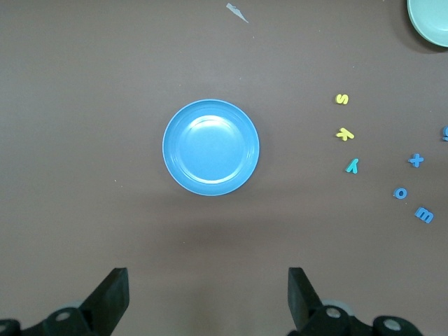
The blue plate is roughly 8 inches across.
